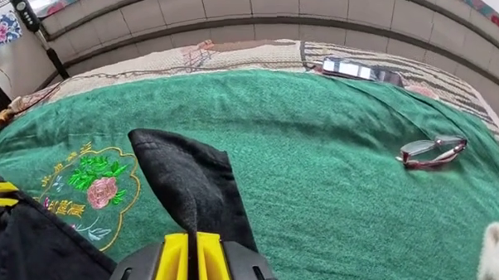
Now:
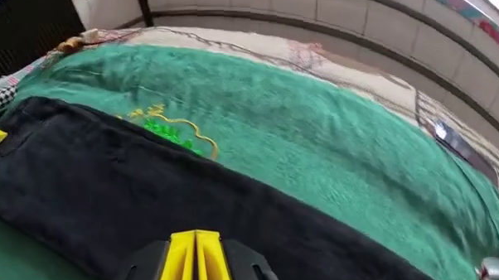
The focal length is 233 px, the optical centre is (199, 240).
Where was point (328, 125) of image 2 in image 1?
[219, 105]
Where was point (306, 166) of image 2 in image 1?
[208, 143]
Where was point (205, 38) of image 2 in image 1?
[112, 73]
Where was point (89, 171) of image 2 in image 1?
[48, 213]
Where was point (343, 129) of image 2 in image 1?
[232, 102]
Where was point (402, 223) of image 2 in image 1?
[303, 152]
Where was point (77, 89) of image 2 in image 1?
[20, 155]
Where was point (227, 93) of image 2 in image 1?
[136, 113]
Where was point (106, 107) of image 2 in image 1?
[47, 160]
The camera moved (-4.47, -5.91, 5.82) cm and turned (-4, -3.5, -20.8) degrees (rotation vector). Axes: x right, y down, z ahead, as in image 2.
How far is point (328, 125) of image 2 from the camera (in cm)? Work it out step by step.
Match in image 1: (219, 105)
Lens distortion: too large to triangulate
Estimated depth: about 28.1 cm
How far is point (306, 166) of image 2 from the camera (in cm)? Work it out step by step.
Match in image 1: (208, 143)
Lens distortion: too large to triangulate
Estimated depth: about 26.5 cm
